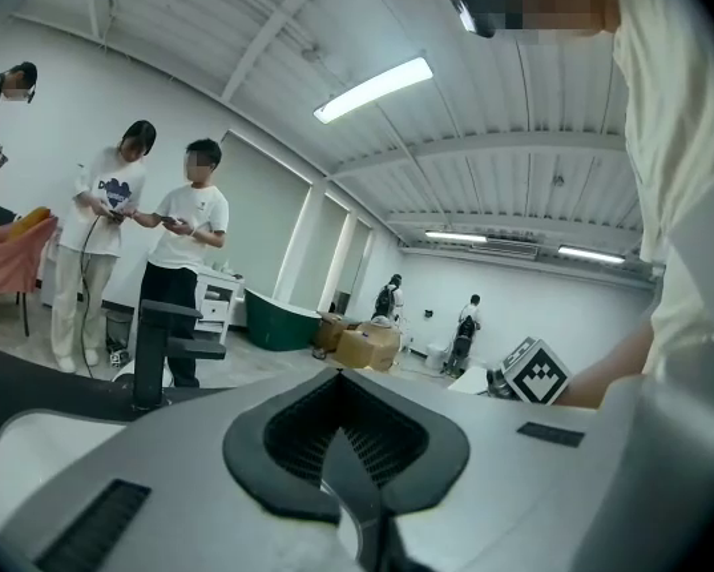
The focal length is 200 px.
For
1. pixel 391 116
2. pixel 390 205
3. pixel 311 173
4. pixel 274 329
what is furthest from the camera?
pixel 390 205

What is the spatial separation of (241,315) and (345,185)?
2813 millimetres

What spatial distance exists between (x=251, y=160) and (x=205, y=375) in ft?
9.31

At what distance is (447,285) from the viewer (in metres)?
4.88

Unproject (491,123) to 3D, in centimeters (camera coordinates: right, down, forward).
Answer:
(138.9, -158.4, 144.8)

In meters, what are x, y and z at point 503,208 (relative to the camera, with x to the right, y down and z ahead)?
(2.443, -1.232, 2.806)

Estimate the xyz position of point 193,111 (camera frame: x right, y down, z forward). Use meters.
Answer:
(-2.097, -2.258, 1.540)

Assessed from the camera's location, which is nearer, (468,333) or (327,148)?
(327,148)

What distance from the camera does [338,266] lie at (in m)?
4.05

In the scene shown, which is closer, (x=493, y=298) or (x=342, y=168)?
(x=342, y=168)

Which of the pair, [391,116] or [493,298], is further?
[493,298]

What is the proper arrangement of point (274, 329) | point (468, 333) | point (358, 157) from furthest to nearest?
point (468, 333)
point (358, 157)
point (274, 329)

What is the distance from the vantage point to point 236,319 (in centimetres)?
260.3

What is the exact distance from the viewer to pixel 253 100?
1.80 metres

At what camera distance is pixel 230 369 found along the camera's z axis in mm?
1669

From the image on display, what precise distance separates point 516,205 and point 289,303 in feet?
13.49

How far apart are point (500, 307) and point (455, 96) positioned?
4.18 meters

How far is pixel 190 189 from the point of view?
97.6 cm

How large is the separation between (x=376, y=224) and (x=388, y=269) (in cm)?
131.9

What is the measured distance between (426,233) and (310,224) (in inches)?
95.24

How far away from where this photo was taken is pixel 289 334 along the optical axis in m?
2.66

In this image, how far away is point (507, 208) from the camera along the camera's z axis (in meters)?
2.76

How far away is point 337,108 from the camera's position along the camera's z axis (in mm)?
1488
